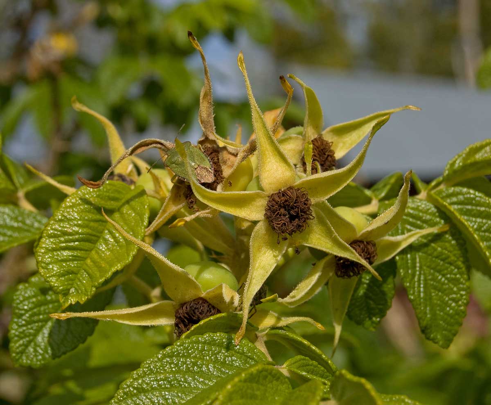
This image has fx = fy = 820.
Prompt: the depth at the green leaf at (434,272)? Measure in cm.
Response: Maybe 18 centimetres.

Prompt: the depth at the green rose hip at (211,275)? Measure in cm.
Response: Maybe 16 centimetres.

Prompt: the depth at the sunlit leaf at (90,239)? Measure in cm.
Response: Maybe 16 centimetres.

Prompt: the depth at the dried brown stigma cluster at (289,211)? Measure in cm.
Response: Maybe 16 centimetres.

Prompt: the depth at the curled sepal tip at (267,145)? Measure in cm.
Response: Maybe 16 centimetres.

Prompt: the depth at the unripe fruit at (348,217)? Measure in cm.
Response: Maybe 17 centimetres.

